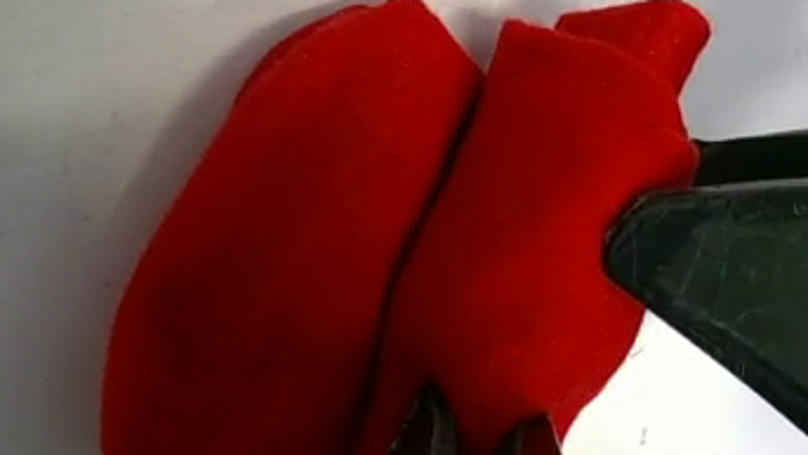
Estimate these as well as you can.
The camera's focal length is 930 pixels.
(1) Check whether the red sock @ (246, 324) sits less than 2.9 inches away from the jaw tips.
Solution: Yes.
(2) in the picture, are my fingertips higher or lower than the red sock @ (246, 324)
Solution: Lower.
